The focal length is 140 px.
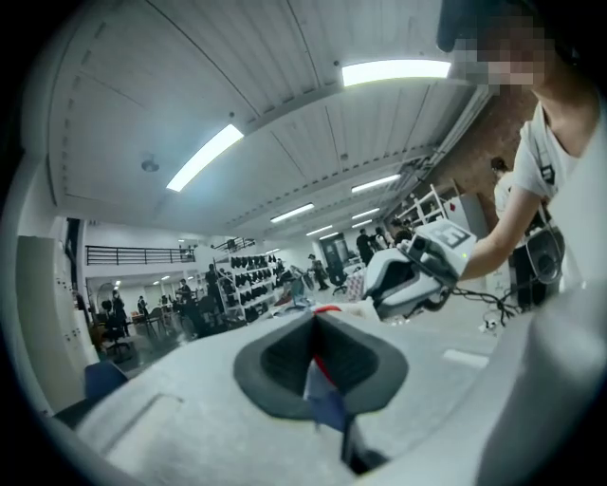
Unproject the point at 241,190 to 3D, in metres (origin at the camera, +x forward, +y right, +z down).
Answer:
(2.536, -1.367, -0.967)

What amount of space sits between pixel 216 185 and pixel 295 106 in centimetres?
181.5

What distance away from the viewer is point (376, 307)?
13.1 centimetres

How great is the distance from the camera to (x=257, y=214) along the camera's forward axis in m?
3.511

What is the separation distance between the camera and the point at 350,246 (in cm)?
503.6

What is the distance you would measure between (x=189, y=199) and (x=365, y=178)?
12.554 ft

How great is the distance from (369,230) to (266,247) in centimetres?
367.6

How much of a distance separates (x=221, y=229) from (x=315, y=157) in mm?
3099

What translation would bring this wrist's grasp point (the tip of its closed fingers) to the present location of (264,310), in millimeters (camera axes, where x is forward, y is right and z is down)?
(3428, -1296, 1868)

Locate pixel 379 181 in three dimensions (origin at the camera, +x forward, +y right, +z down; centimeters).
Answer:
(299.5, 156.9, -134.6)

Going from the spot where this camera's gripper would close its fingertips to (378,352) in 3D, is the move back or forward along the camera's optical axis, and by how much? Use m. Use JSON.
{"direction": "back", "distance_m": 0.057}

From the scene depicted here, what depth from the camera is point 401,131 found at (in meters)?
1.941

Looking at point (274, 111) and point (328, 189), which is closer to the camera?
point (274, 111)

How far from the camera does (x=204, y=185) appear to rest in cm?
198.1

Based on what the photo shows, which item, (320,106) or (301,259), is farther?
(301,259)

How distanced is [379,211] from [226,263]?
4801 millimetres

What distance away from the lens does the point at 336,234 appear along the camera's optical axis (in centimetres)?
514.0

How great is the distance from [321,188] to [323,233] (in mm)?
2148

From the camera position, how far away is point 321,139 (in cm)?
188.3

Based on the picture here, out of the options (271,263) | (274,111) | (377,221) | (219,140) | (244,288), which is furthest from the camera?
(377,221)

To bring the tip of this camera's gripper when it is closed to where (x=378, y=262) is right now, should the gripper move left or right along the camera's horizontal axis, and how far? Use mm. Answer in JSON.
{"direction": "right", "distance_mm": 80}

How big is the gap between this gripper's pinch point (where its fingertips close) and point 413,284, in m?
0.115

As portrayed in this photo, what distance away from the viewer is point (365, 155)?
2.518 m

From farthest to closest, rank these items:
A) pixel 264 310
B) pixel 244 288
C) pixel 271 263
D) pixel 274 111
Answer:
1. pixel 271 263
2. pixel 264 310
3. pixel 244 288
4. pixel 274 111

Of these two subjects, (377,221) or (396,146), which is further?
(377,221)

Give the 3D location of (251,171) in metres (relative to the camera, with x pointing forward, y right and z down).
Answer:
(2.130, -0.989, -1.135)

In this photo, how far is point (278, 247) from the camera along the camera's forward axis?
16.168 ft
